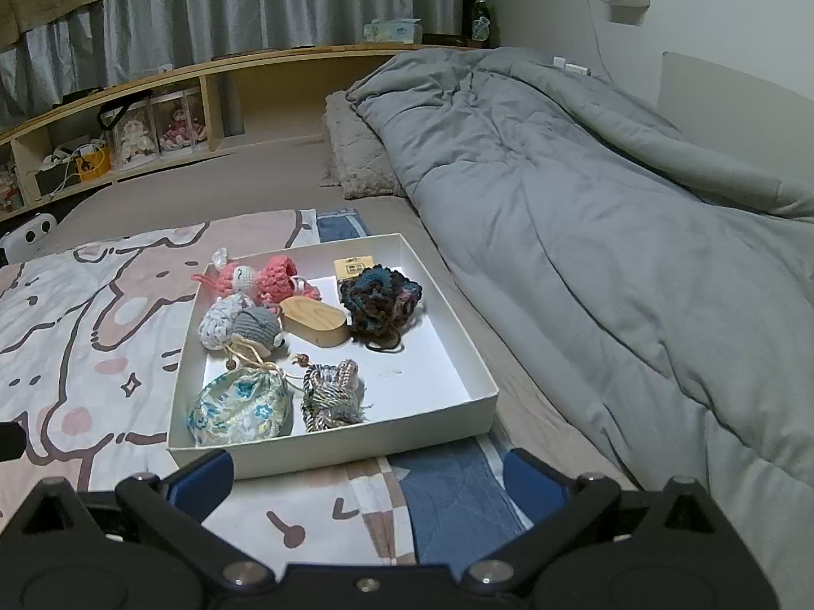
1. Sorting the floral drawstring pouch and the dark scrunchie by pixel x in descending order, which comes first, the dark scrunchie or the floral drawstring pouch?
the dark scrunchie
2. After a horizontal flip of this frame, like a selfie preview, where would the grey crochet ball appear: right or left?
right
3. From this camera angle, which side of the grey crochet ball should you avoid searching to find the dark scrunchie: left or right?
left
